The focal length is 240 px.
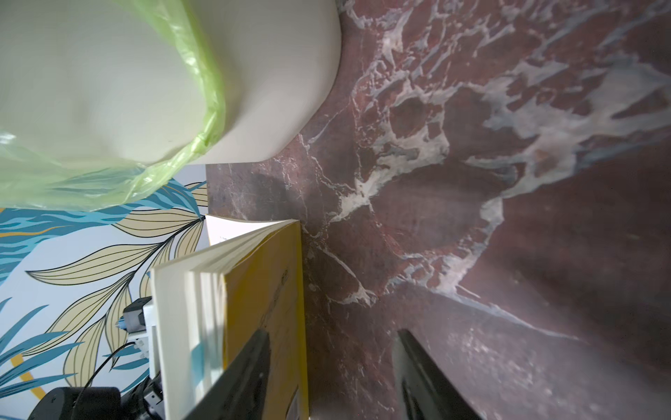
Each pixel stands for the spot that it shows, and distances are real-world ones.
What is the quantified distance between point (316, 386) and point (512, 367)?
199mm

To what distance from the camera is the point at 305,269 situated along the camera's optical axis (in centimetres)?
24.4

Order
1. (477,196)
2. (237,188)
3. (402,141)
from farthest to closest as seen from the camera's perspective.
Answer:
(237,188)
(402,141)
(477,196)

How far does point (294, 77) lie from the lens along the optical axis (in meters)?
0.160

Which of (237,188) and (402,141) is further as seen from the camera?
(237,188)

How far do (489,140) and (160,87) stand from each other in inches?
6.63

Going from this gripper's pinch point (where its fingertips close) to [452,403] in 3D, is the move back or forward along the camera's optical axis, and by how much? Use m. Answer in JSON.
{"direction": "back", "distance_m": 0.034}

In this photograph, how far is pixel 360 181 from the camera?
0.567 ft

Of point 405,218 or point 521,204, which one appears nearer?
point 521,204

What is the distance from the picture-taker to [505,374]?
0.109 metres

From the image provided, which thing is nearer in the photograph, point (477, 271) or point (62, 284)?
point (477, 271)

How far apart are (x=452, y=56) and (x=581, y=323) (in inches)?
4.66

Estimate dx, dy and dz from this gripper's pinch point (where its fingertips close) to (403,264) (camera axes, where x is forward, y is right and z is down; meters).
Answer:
(0.054, 0.046, -0.016)

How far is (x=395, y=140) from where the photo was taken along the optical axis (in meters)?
0.146

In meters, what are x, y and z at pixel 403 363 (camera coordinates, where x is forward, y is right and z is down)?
(0.086, 0.027, 0.053)

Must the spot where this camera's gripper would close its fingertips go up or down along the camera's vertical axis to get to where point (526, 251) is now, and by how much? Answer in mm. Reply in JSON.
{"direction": "up", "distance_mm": 33}

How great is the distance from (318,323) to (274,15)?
0.231 meters

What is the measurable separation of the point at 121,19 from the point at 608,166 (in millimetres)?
192

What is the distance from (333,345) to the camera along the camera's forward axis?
8.41 inches

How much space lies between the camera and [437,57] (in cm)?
12.2

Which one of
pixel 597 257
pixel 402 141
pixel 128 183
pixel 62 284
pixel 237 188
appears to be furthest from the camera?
pixel 62 284

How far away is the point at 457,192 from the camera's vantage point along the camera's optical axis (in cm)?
12.0

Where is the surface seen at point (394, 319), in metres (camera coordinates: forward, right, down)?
(0.158, 0.043, 0.071)

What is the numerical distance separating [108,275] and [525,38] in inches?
31.60

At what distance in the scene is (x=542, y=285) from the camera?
96mm

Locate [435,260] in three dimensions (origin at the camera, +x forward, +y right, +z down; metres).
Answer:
(0.132, 0.059, 0.028)

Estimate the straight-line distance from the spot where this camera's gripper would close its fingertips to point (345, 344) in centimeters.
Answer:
12.1
